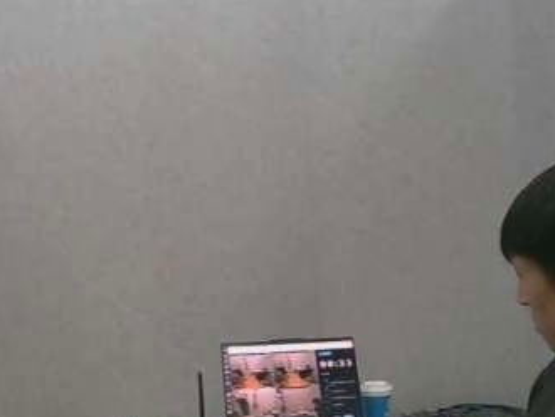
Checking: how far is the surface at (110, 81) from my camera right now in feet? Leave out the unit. 6.2
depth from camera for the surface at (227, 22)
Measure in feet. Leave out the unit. 6.4
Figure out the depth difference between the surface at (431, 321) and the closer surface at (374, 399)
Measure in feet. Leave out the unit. 0.8
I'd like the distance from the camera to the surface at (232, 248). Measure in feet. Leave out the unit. 6.1
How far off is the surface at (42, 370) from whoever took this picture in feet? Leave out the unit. 5.7
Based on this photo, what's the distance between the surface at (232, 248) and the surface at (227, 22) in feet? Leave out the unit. 2.1
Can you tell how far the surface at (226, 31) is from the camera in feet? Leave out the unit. 6.4
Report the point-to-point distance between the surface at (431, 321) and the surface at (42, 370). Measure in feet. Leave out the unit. 3.6
